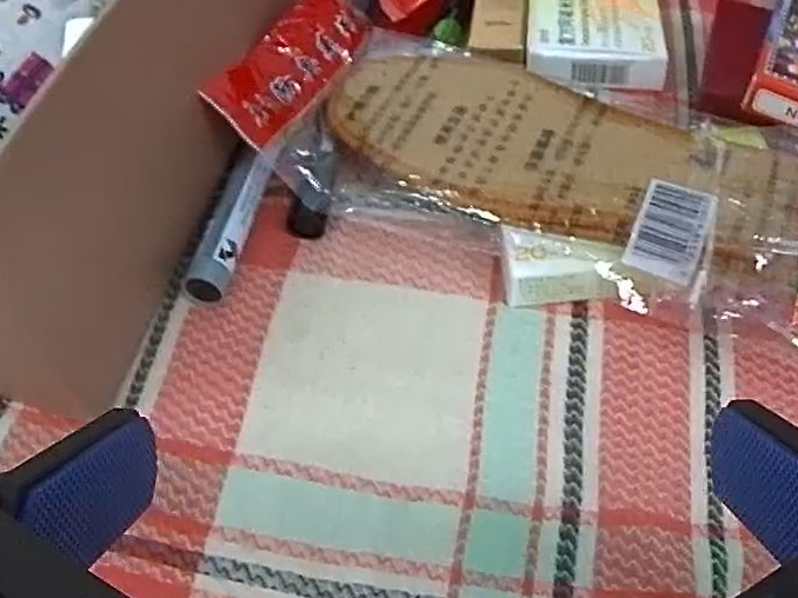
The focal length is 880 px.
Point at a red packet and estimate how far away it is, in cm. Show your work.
Pixel: (286, 71)
Endpoints: (265, 35), (319, 97)
Span in the image = sqrt((319 - 265)^2 + (97 - 35)^2) = 82 px
True span ≈ 3.6 cm
Depth = focal length * true span / span in the image = 880 * 3.6 / 82 = 38.6 cm
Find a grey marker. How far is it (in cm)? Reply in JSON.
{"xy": [214, 261], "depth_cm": 31.7}
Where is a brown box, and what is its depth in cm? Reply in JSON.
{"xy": [25, 288], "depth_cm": 23.0}
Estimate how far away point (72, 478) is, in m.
0.108
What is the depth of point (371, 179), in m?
0.343
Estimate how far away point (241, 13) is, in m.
0.350
